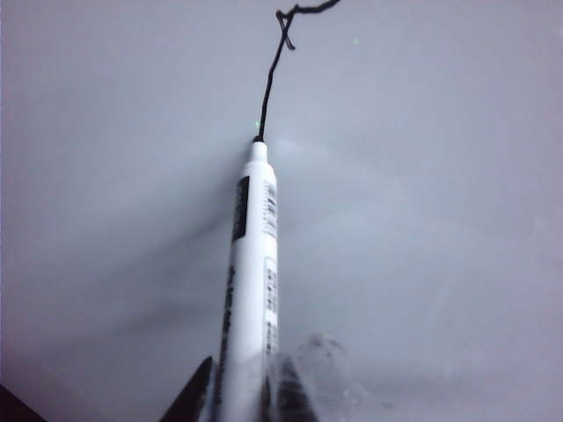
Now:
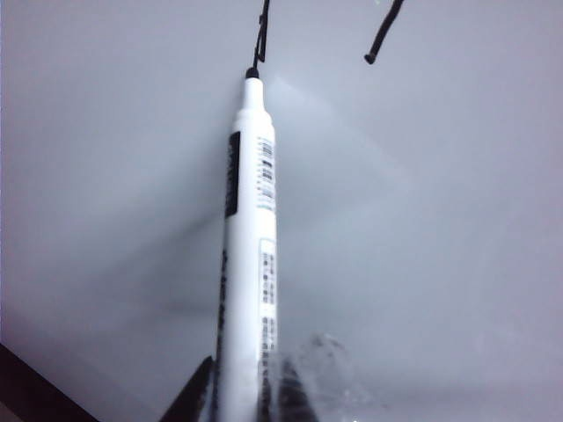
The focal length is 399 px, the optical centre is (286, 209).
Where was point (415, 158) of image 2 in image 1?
[382, 230]
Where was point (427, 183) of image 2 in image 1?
[391, 250]
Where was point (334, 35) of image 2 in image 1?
[321, 132]
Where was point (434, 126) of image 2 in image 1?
[397, 207]
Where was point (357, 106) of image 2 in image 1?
[337, 187]
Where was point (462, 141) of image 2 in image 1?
[418, 221]
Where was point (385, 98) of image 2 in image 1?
[360, 183]
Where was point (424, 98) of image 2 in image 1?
[389, 186]
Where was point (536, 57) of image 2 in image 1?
[471, 166]
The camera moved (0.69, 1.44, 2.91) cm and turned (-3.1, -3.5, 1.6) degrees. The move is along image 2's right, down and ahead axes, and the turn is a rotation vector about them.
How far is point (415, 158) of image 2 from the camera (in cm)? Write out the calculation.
Match in image 1: (382, 230)
Lens distortion: small
Corrected for the turn = (382, 230) rotated by (3.1, 3.5, -1.6) degrees = (408, 205)
Disparity in y = 205 - 158 = 47 px
Pixels from centre = 205 - 209 = -4 px
Depth = (focal length * move down - pixels from centre * move ahead) / disparity = (399 * 1.44 - (-4) * 2.91) / 47 = (574.56 - (-11.64)) / 47 = 586.2 / 47 = 12.5 cm
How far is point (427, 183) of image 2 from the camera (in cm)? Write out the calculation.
Match in image 1: (391, 250)
Lens distortion: small
Corrected for the turn = (391, 250) rotated by (3.1, 3.5, -1.6) degrees = (418, 226)
Disparity in y = 226 - 183 = 43 px
Pixels from centre = 226 - 209 = 17 px
Depth = (focal length * move down - pixels from centre * move ahead) / disparity = (399 * 1.44 - 17 * 2.91) / 43 = (574.56 - 49.47) / 43 = 525.09 / 43 = 12.2 cm
